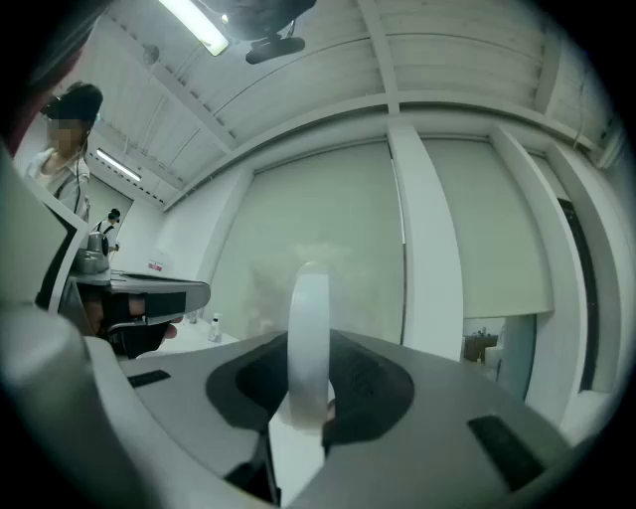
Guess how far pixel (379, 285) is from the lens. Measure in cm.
74.6 cm
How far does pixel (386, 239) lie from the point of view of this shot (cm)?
82.6 cm
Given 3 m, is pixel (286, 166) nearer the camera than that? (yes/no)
Yes
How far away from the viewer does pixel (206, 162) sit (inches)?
71.0 in
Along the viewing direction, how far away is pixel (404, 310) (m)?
0.656 m
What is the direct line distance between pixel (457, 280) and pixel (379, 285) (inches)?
14.6 in
